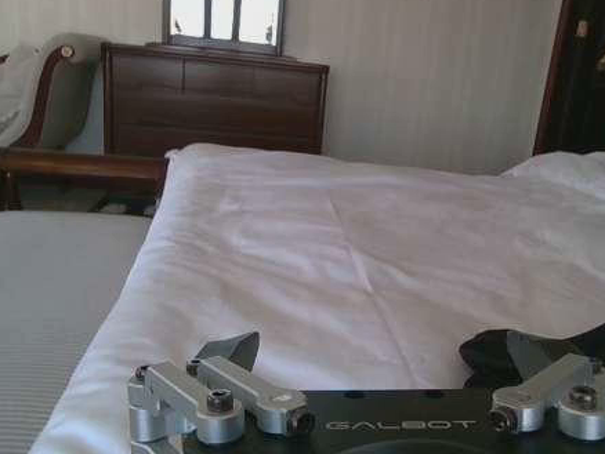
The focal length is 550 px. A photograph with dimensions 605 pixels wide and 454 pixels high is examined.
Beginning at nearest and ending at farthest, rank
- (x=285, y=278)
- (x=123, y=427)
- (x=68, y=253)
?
(x=123, y=427)
(x=285, y=278)
(x=68, y=253)

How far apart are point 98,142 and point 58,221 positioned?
2068 mm

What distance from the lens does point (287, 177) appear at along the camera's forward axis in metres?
1.26

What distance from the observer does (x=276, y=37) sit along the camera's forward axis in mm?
3279

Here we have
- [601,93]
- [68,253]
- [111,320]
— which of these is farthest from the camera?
[601,93]

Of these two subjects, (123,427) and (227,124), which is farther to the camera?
(227,124)

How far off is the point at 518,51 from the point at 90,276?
327.1cm

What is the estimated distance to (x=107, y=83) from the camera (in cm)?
285.8

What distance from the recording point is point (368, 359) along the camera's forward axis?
0.52 m

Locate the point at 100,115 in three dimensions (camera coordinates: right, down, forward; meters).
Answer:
(-1.168, -0.651, 3.269)

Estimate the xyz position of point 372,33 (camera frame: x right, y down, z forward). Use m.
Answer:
(0.439, -1.214, 3.369)

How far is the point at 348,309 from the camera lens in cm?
62.9

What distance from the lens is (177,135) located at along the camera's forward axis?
9.722 ft

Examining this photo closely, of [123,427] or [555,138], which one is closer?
[123,427]

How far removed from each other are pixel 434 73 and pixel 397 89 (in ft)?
0.88

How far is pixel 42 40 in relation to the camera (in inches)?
126.87

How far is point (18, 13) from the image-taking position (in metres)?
3.17

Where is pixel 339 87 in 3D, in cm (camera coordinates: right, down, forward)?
(23.7, -88.9, 345.1)

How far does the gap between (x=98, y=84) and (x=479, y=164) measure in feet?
8.09

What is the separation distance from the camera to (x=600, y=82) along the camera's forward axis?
11.033ft

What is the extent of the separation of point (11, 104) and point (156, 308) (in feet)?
8.47

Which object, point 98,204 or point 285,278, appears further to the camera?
point 98,204

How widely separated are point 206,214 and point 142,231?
453 millimetres
